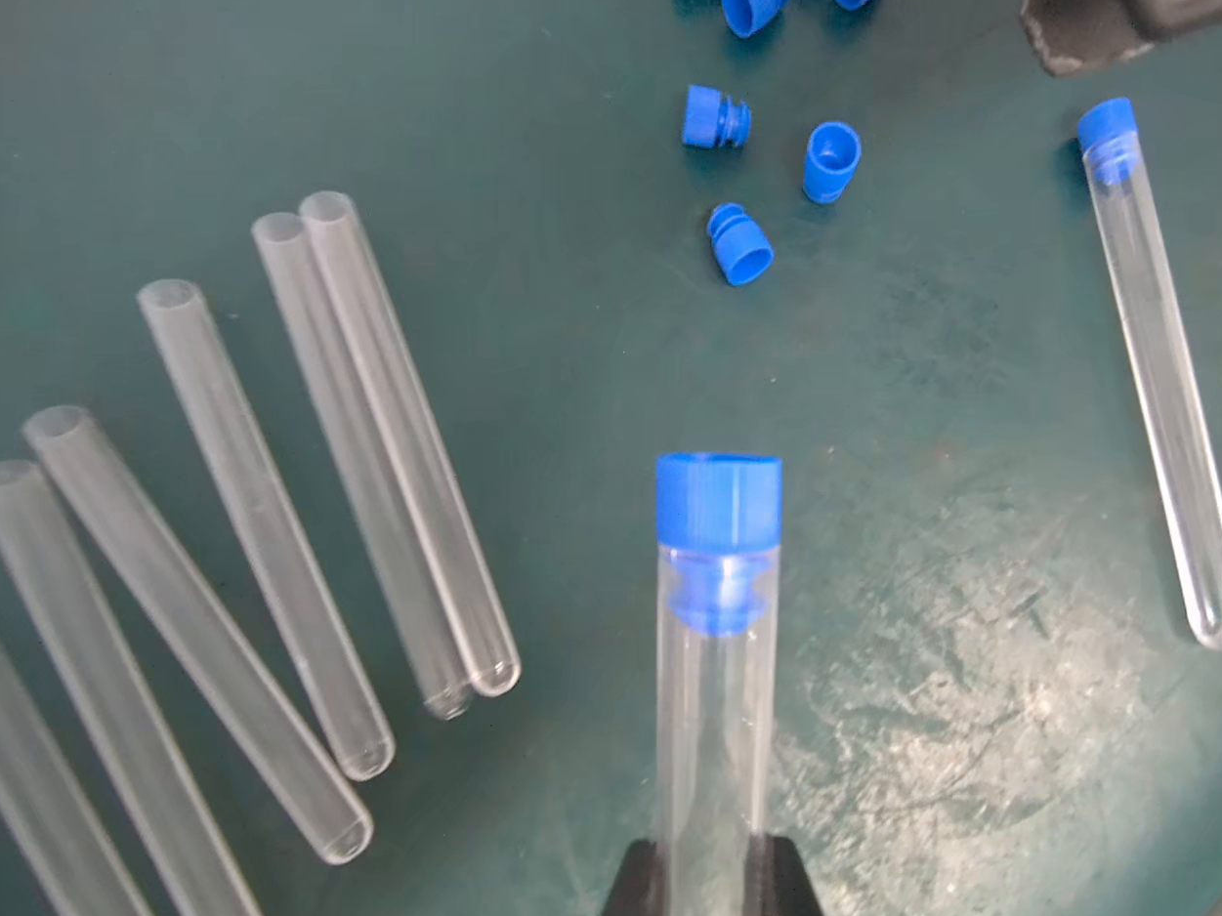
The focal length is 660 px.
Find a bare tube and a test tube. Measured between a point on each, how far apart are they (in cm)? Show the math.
Bare tube: pixel (23, 514), depth: about 19.4 cm
Test tube: pixel (1111, 135), depth: about 20.4 cm
Offset across the image: about 34.7 cm
Depth offset = 20.4 - 19.4 = 1.0 cm
Distance = sqrt(offset across the image^2 + depth offset^2) = sqrt(34.7^2 + 1.0^2) = 34.7 cm
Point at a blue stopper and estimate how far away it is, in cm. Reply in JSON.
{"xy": [830, 163], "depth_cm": 20.3}
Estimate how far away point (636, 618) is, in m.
0.195
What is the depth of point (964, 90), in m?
0.216
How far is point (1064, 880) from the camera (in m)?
0.191
